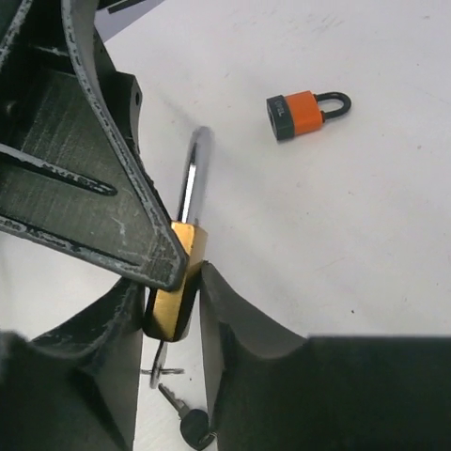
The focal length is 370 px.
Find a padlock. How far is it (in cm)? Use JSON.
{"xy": [294, 115], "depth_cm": 32.9}
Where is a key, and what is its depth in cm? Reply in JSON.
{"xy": [194, 427], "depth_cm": 24.2}
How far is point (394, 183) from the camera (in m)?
0.28
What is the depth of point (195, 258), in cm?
12.8
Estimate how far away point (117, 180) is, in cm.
12.1
